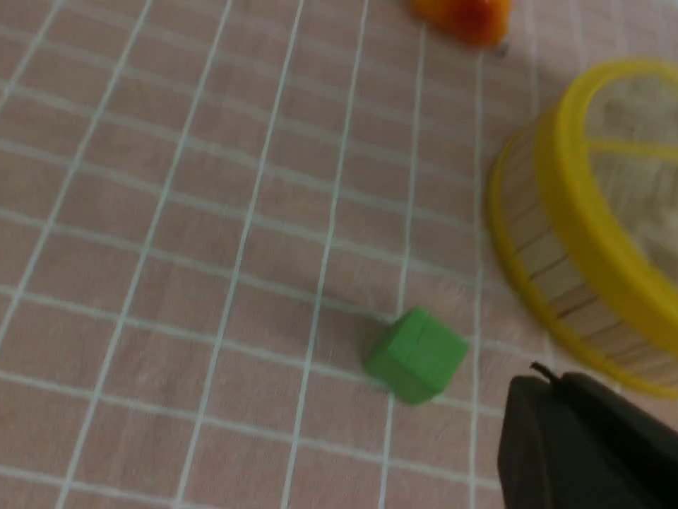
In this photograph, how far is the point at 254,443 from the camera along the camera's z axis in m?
0.304

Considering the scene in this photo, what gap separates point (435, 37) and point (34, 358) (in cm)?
37.0

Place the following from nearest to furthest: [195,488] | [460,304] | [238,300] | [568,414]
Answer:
[568,414] → [195,488] → [238,300] → [460,304]

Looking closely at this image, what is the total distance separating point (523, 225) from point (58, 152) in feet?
0.879

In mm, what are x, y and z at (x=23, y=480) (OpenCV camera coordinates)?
(-133, 95, 262)

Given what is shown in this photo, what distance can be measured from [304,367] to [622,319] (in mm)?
173

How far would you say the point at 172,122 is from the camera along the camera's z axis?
1.227 ft

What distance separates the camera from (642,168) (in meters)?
0.372

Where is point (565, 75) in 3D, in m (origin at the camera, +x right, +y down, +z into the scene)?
(0.184, -0.146, 0.538)

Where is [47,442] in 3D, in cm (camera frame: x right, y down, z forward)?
(-12.7, 8.2, 27.1)

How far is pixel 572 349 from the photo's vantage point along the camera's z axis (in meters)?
0.391

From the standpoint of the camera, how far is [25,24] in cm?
37.0

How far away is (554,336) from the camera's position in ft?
1.295

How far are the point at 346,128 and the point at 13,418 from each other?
261 mm

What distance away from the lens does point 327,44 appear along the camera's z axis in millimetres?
453

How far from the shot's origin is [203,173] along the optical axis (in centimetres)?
36.4

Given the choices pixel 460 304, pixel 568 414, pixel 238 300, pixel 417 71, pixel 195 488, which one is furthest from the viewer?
pixel 417 71

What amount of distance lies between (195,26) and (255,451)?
0.899ft

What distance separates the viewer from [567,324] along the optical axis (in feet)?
1.250

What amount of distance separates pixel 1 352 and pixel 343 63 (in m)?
0.291

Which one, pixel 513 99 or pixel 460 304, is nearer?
pixel 460 304

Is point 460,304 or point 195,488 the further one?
point 460,304

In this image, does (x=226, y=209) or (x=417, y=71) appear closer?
(x=226, y=209)
